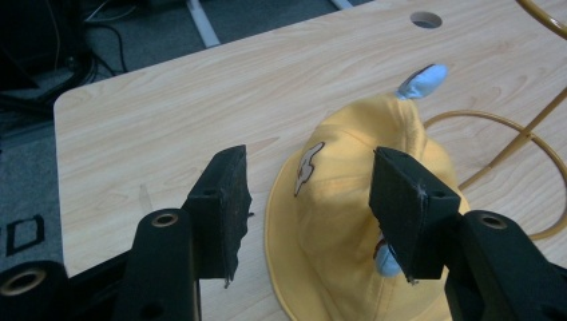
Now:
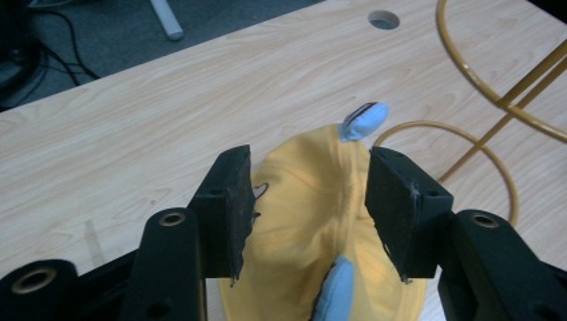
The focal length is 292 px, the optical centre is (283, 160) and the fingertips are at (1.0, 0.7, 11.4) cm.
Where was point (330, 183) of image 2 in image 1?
[390, 137]
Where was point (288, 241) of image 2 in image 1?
[349, 186]
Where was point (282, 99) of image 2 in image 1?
[327, 86]
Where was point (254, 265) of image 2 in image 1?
[313, 210]
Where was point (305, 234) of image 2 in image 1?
[366, 180]
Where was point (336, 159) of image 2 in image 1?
[396, 113]
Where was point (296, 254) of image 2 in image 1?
[357, 195]
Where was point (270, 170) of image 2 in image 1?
[325, 132]
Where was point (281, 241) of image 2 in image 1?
[342, 186]
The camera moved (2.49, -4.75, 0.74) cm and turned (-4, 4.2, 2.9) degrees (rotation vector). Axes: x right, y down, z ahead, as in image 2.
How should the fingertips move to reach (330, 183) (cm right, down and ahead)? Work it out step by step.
Same point in image 1: (390, 137)
Lens distortion: small
With the camera's turn undone = (390, 137) rotated by (4, -4.2, -2.9) degrees = (365, 112)
Shift in y = 112 - 183 = -71 px
Pixels from centre = 112 - 160 = -48 px
Depth = (focal length × move down - pixels from centre × move ahead) / shift = (292 × (-4.75) - (-48) × 0.74) / (-71) = (-1387 - (-35.52)) / (-71) = -1351.48 / (-71) = 19.0 cm
Right of the camera = (x - centre x) × depth / focal length = (330 - 283) × 19.0 / 292 = 3.1 cm
Down from the camera = (y - centre y) × depth / focal length = (183 - 160) × 19.0 / 292 = 1.5 cm
From the fingertips = (right, down, depth) - fingertips = (3.1, 1.5, 19.0) - (1.0, 0.7, 11.4) = (2.1, 0.8, 7.6) cm
Between the fingers? no
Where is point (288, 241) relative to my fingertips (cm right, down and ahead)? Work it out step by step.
Same point in image 1: (349, 186)
Lens distortion: small
With the camera's turn undone = (349, 186) rotated by (4, -4.2, -2.9) degrees = (327, 163)
Shift in y = 163 - 241 = -78 px
Pixels from centre = 163 - 160 = 3 px
Depth = (focal length × move down - pixels from centre × move ahead) / shift = (292 × (-4.75) - 3 × 0.74) / (-78) = (-1387 - 2.22) / (-78) = -1389.22 / (-78) = 17.8 cm
Right of the camera = (x - centre x) × depth / focal length = (288 - 283) × 17.8 / 292 = 0.3 cm
Down from the camera = (y - centre y) × depth / focal length = (241 - 160) × 17.8 / 292 = 4.9 cm
From the fingertips = (right, down, depth) - fingertips = (0.3, 4.9, 17.8) - (1.0, 0.7, 11.4) = (-0.7, 4.2, 6.4) cm
Between the fingers? no
